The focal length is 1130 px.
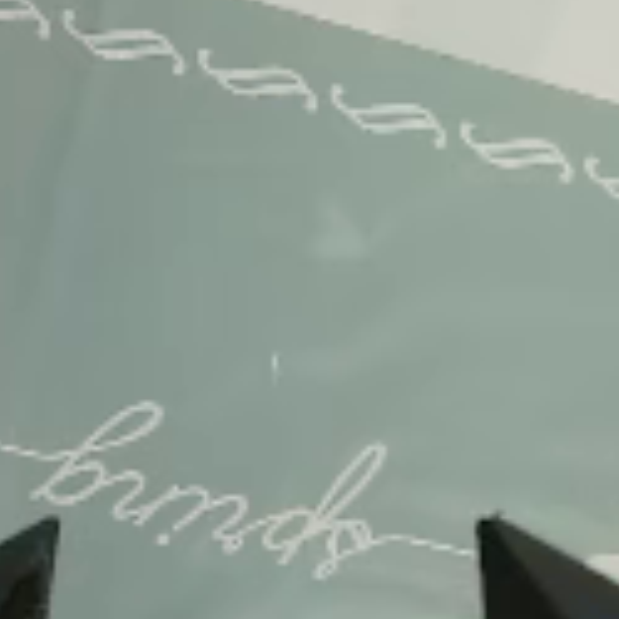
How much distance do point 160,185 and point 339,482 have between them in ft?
0.342

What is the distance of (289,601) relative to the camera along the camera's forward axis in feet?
1.146

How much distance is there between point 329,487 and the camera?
343mm

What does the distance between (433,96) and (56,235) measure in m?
0.112

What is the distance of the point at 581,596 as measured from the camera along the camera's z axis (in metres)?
0.161

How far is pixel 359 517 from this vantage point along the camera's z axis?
1.135ft

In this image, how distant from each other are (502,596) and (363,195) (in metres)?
0.160

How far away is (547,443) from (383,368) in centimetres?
5.6

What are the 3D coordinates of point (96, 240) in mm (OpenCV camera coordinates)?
(-60, -20, 318)

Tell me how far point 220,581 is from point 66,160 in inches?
5.34

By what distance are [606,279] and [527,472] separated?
63mm

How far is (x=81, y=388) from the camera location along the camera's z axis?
1.076ft

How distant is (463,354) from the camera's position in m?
0.336

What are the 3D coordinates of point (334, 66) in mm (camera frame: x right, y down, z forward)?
(7, -66, 311)

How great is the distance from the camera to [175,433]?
0.334m

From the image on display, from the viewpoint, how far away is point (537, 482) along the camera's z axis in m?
0.350

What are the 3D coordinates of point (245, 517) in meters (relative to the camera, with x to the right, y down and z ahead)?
(-0.020, 0.063, 0.343)

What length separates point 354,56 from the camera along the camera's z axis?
311 mm
